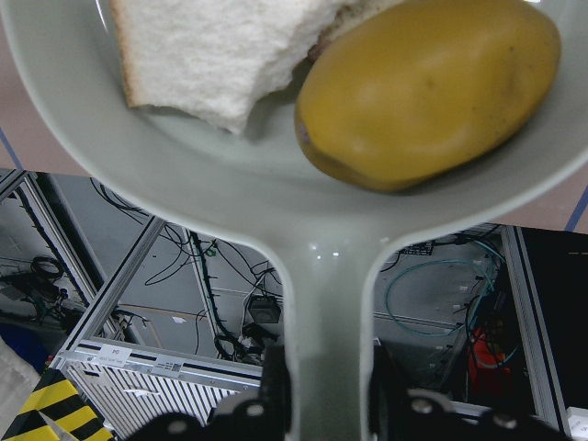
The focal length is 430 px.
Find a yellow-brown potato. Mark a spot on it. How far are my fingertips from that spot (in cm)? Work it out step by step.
Where the fingertips would meet: at (327, 374), depth ≈ 16.0 cm
Yellow-brown potato: at (427, 87), depth ≈ 12.8 cm
Ahead = object depth - fingertip depth = 12.8 - 16.0 = -3.2 cm
Right of the fingertips ≈ 2.8 cm
Down from the fingertips ≈ -9.7 cm
Straight-line distance = √(ahead² + right² + down²) = √((-3.2)² + 2.8² + (-9.7)²) = 10.6 cm
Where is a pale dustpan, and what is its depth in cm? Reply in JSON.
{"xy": [277, 184], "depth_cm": 17.9}
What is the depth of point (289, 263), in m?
0.144
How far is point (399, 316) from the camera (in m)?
1.738
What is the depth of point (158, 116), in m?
0.185
